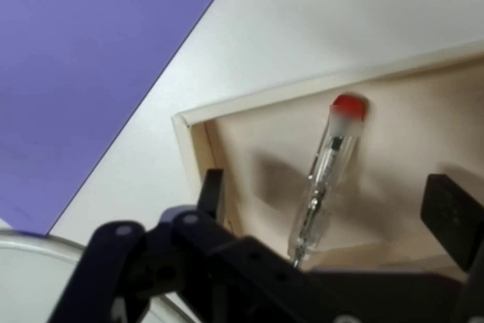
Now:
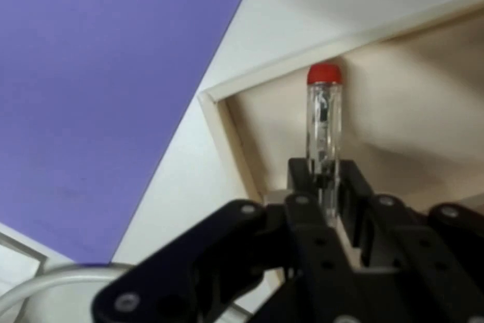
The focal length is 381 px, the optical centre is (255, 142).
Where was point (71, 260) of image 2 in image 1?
[8, 225]
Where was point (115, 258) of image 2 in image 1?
[53, 231]
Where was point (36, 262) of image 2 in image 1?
out of view
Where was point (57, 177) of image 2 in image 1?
[9, 136]
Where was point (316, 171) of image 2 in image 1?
moved
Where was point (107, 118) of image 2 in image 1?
[69, 83]
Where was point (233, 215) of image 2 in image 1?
on the gripper
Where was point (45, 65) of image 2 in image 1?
[14, 18]
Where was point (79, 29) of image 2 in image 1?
out of view
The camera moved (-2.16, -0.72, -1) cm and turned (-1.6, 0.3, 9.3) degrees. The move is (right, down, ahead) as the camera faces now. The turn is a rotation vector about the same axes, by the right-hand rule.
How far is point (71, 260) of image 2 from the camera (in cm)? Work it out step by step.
Same point in image 1: (8, 225)
Lens distortion: small
Corrected for the turn = (8, 225) rotated by (1.6, -0.3, -9.3) degrees = (23, 253)
Disparity in x = 23 − 71 = -48 px
Pixels from centre = 23 − 255 = -232 px
Depth = (focal length × move right − pixels from centre × move ahead) ÷ disparity = (381 × (-2.16) − (-232) × (-1)) ÷ (-48) = (-822.96 − 232) ÷ (-48) = -1054.96 ÷ (-48) = 22.0 cm
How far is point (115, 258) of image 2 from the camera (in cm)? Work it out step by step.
Same point in image 1: (53, 231)
Lens distortion: small
Corrected for the turn = (53, 231) rotated by (1.6, -0.3, -9.3) degrees = (68, 252)
Disparity in x = 68 − 115 = -47 px
Pixels from centre = 68 − 255 = -187 px
Depth = (focal length × move right − pixels from centre × move ahead) ÷ disparity = (381 × (-2.16) − (-187) × (-1)) ÷ (-47) = (-822.96 − 187) ÷ (-47) = -1009.96 ÷ (-47) = 21.5 cm
